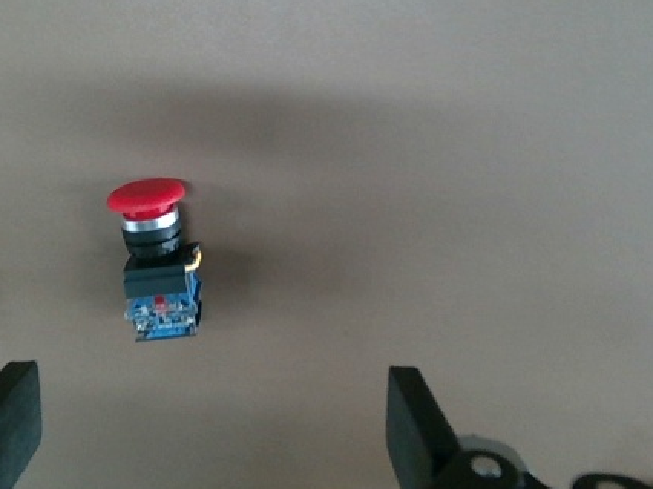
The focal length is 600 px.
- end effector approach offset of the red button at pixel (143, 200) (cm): 13
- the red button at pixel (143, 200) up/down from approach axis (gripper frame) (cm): 3 up
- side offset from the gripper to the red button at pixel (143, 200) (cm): 4 left
